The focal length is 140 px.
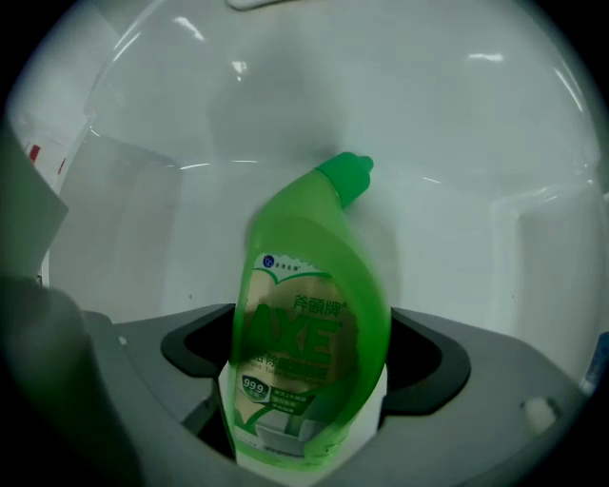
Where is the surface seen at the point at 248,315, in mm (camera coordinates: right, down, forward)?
(-30, 41, 70)

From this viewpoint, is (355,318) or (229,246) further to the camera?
(229,246)

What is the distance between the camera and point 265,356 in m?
0.07

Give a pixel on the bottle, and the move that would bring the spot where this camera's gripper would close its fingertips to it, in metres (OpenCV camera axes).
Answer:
[310, 314], offset (0.011, -0.016, -0.040)

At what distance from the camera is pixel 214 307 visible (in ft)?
0.27

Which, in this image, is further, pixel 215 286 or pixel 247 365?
pixel 215 286

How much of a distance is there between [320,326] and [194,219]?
0.462 feet

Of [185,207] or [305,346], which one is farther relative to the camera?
[185,207]

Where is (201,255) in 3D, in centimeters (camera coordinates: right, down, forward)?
(-9.2, 1.4, 11.4)

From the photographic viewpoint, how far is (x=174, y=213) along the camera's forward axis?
123 millimetres

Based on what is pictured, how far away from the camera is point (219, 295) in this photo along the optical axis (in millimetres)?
107

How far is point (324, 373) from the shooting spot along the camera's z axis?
0.193 feet

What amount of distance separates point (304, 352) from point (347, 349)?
0.02 meters

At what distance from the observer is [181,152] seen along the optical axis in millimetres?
116

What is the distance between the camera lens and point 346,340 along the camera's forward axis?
6.2 cm

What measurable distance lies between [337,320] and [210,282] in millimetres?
107

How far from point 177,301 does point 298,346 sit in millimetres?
130

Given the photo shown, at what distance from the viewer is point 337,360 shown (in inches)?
2.38
